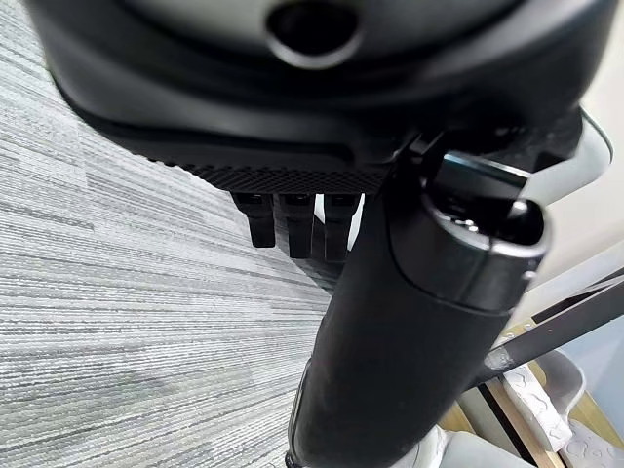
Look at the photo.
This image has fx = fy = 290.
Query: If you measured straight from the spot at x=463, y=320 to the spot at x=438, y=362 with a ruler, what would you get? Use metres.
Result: They're about 0.013 metres apart.
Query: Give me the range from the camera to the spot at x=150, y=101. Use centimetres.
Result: Looks like 5.0 centimetres.
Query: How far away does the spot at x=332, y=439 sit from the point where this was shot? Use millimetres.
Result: About 98 millimetres from the camera.
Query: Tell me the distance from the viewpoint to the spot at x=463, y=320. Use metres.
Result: Approximately 0.062 metres.
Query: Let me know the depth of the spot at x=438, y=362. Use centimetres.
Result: It's 6.8 centimetres away.
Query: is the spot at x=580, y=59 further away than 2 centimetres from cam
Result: Yes
